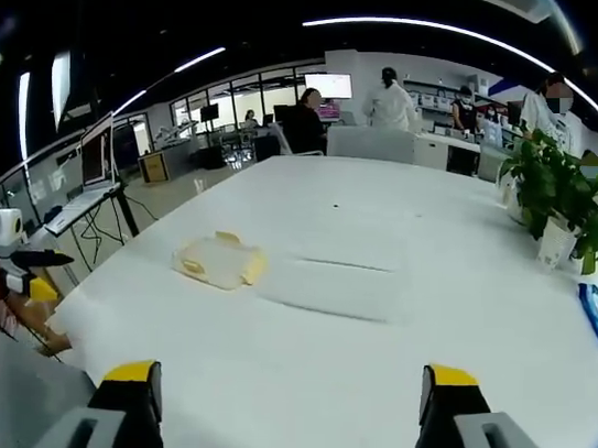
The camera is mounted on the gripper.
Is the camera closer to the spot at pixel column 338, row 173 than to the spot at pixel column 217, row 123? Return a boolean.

true

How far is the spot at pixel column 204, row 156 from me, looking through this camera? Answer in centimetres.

~464 centimeters

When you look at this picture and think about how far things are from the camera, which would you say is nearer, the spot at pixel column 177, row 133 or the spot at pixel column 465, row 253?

the spot at pixel column 465, row 253

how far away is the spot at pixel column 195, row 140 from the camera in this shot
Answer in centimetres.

~463 centimeters

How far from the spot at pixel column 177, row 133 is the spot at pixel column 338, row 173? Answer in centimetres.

~491 centimeters

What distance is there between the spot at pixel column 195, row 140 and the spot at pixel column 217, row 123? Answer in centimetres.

~131 centimeters

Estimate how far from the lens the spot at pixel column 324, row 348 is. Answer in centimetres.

~24 centimeters

